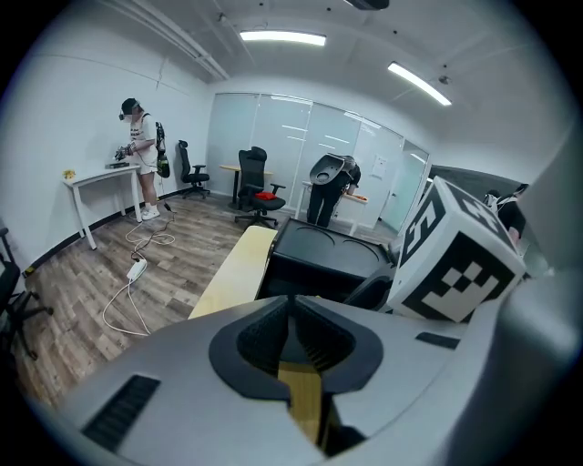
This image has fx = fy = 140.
Prompt: Does the gap between the lens and the spot at column 262, row 217 exceed 3.7 meters?
A: No
B: Yes
Response: A

Prompt: What depth does the camera see the spot at column 190, row 169 at?
A: 0.89 meters
B: 2.59 meters
C: 4.43 meters
D: 1.52 meters
Response: B

Prompt: Please report the distance between the lens and the spot at column 283, row 118.
A: 3.40 meters
B: 2.36 meters
Response: B

Prompt: I want to know how far the spot at column 368, row 197 is from the camera.
A: 11.66 meters
B: 2.94 meters
C: 5.86 meters
Response: B

Prompt: Checking: how far is the spot at column 209, row 188 from my camera right now?
A: 5.43 meters
B: 9.59 meters
C: 3.08 meters
D: 16.93 meters
Response: C

